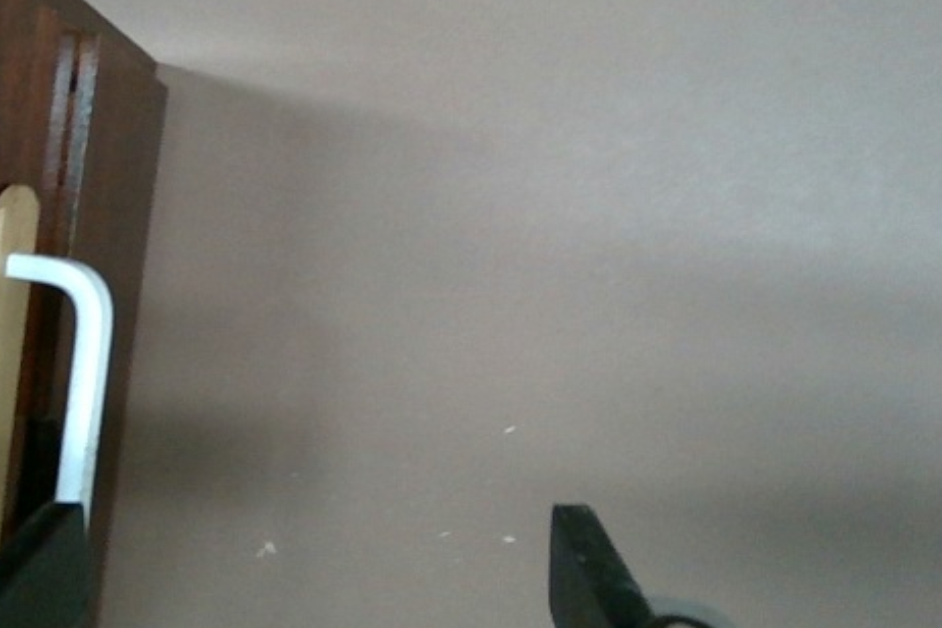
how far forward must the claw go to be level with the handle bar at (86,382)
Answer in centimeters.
roughly 8.3 cm

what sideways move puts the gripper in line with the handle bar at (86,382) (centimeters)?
7.7 cm left

